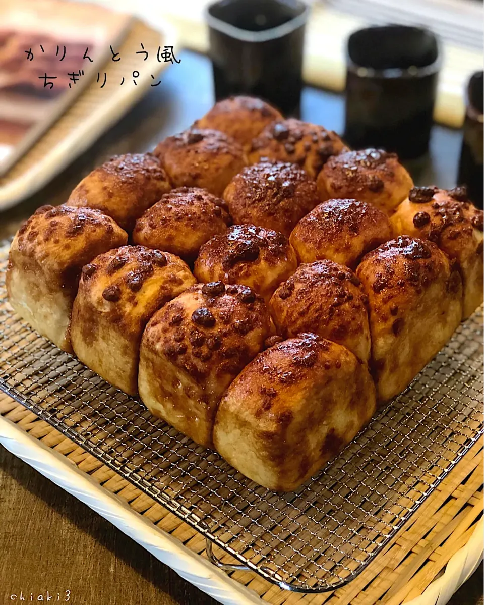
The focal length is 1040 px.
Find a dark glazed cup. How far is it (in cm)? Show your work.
Position in the image: (391, 88)
Edges: (389, 150), (394, 25)
Apparent size = √((394 - 389)² + (150 - 25)²) = 125 px
Real size ≈ 7.7 cm
Distance = focal length × real size / apparent size = 1040 × 7.7 / 125 = 64.1 cm
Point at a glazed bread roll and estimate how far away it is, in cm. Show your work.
Position in the image: (198, 352)
Edges: (162, 418), (237, 286)
Apparent size = √((237 - 162)² + (418 - 286)²) = 152 px
Real size ≈ 6.2 cm
Distance = focal length × real size / apparent size = 1040 × 6.2 / 152 = 42.4 cm
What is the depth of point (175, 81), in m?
0.752
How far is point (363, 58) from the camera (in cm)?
65.7
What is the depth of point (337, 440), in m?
0.428
